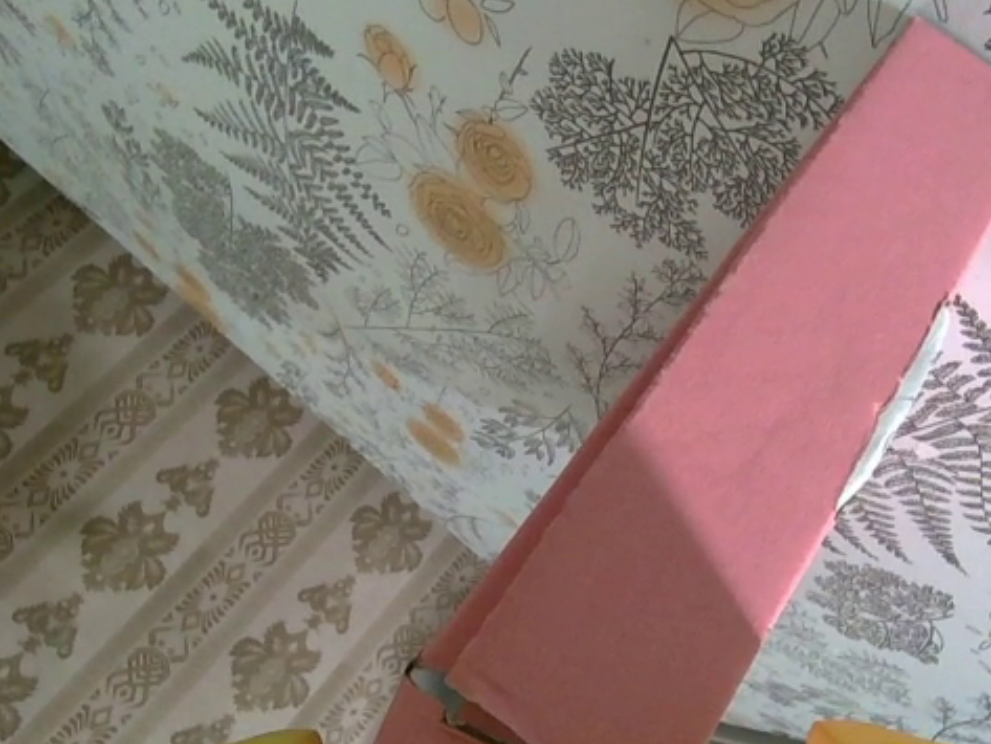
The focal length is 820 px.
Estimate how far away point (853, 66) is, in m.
0.147
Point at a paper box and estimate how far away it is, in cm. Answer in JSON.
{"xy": [600, 652], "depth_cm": 9.5}
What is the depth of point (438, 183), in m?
0.260
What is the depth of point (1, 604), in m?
0.574
